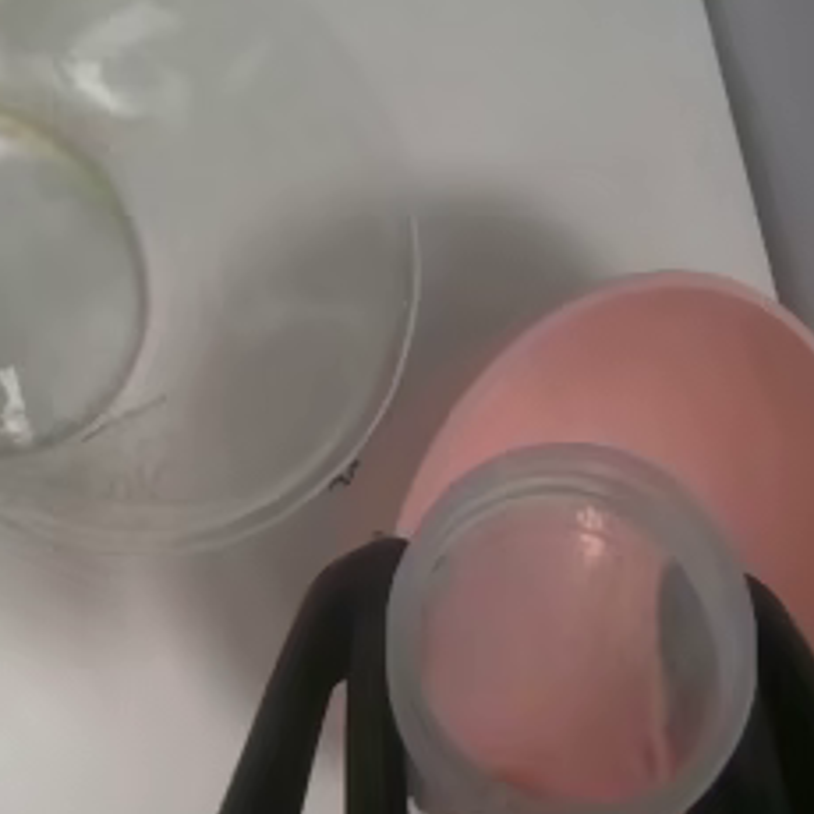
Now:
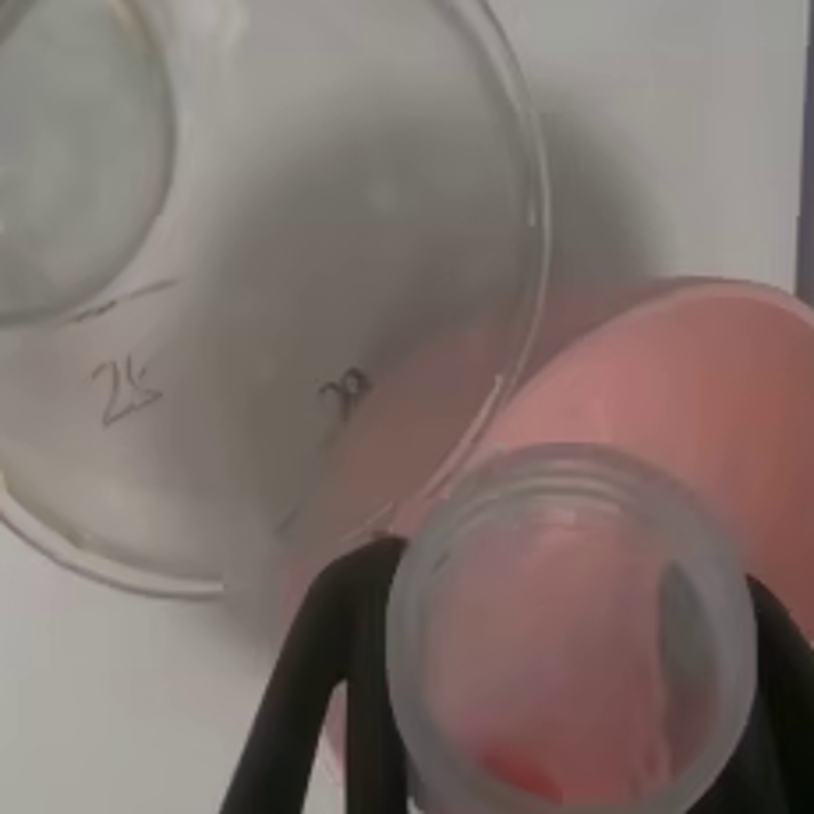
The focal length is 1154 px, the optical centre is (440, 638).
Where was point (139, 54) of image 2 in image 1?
[101, 205]
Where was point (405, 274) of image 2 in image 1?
[385, 362]
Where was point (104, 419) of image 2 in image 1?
[126, 529]
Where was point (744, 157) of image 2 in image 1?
[695, 212]
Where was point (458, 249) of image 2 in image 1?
[431, 333]
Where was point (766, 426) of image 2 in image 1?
[763, 430]
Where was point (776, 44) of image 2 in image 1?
[696, 107]
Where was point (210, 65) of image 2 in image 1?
[166, 205]
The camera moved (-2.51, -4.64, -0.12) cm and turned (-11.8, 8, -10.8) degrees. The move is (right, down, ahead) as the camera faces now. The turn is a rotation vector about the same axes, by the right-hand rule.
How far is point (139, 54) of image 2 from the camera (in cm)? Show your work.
In image 1: (101, 205)
Lens distortion: small
Without the rotation = (101, 205) rotated by (11.8, -8, 10.8) degrees = (-5, -211)
Parallax in y = -211 - 54 = -265 px
Pixels from centre = -211 - 638 = -849 px
Depth = (focal length × move down - pixels from centre × move ahead) / parallax = (1154 × (-4.64) - (-849) × (-0.12)) / (-265) = (-5354.56 - 101.88) / (-265) = -5456.44 / (-265) = 20.6 cm
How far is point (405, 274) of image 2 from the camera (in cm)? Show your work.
In image 1: (385, 362)
Lens distortion: small
Without the rotation = (385, 362) rotated by (11.8, -8, 10.8) degrees = (293, 67)
Parallax in y = 67 - 274 = -207 px
Pixels from centre = 67 - 638 = -571 px
Depth = (focal length × move down - pixels from centre × move ahead) / parallax = (1154 × (-4.64) - (-571) × (-0.12)) / (-207) = (-5354.56 - 68.52) / (-207) = -5423.08 / (-207) = 26.2 cm
